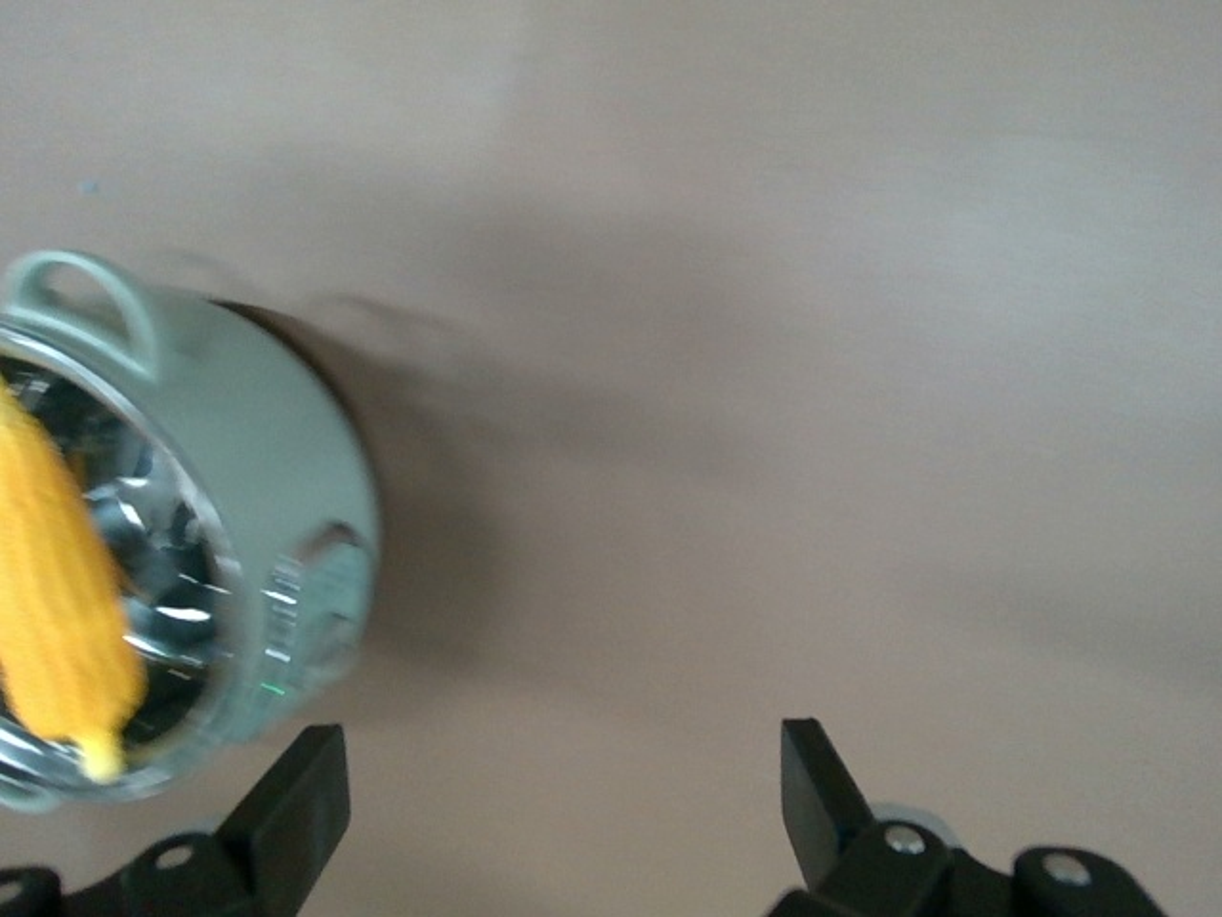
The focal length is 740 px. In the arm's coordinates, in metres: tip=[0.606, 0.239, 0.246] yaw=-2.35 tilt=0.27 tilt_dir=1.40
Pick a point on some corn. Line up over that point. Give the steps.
Corn: pixel (69, 669)
Where the gripper would land: (693, 451)
Error right in the image ≈ -0.269 m
Error up in the image ≈ -0.078 m
Image right, in the arm's axes = (cos(yaw), sin(yaw)) = (cos(-2.35), sin(-2.35)) = (-0.703, -0.711)
Image up, in the arm's axes = (-sin(yaw), cos(yaw)) = (0.711, -0.703)
Move = error right × image right + error up × image up = -0.269 × (-0.703, -0.711) + (-0.078) × (0.711, -0.703) = (0.134, 0.246) m
New position = tip + move = (0.606, 0.239) + (0.134, 0.246) = (0.740, 0.485) m
Length of the move = √(0.134² + 0.246²) = 0.280 m
Lined up before moving (within 0.02 m)? 0.280 ≥ 0.02, so no
